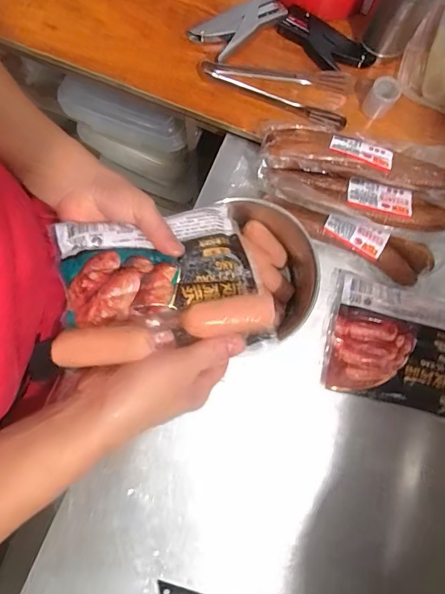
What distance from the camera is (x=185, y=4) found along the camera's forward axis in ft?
1.98

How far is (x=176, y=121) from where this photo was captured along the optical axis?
2.578ft

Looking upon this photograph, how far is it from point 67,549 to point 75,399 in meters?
0.32

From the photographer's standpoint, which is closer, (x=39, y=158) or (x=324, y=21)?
(x=39, y=158)

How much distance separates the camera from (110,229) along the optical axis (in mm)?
406

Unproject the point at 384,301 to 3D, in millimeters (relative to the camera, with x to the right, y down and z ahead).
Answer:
(215, 0, 579)

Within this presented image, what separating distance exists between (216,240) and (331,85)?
0.34m

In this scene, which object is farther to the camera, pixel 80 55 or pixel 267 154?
pixel 80 55

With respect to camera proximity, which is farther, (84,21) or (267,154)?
(84,21)

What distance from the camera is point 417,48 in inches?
24.21

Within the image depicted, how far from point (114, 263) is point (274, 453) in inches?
13.56

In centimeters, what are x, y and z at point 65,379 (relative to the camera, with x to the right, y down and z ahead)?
(-12.9, 6.2, 38.4)

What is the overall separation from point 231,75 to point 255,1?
0.14m

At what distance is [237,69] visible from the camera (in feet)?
1.90

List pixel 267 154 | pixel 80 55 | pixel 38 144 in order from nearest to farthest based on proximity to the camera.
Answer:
pixel 38 144 < pixel 267 154 < pixel 80 55

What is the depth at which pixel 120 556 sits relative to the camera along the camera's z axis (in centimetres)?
57.6

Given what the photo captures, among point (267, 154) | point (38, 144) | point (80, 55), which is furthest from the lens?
point (80, 55)

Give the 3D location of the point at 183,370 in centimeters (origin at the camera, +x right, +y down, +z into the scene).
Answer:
(-3.0, 5.2, 35.5)

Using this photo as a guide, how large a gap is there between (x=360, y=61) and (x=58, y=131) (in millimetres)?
458

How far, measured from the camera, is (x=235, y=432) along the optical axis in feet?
1.97

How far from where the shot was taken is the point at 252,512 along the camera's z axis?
1.918 ft

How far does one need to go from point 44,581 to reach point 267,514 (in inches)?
10.20

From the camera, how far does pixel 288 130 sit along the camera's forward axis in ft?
1.87
